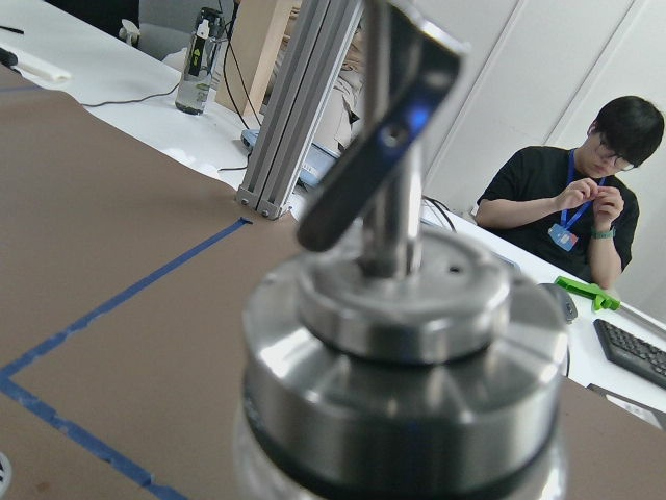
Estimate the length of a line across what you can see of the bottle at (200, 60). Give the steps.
True size ~ 6.1 cm
Opposite edges: (187, 57), (214, 64)
Size in pixels = sqrt((214 - 187)**2 + (64 - 57)**2) = 28 px
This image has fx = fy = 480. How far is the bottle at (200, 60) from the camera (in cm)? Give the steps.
Depth = focal length * true size / size in pixels = 480 * 6.1 / 28 = 104.6 cm
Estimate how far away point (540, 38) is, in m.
2.107
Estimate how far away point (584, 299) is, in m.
1.141
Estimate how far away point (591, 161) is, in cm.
155.1
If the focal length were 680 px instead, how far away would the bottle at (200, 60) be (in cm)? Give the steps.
Depth = focal length * true size / size in pixels = 680 * 6.1 / 28 = 148.1 cm
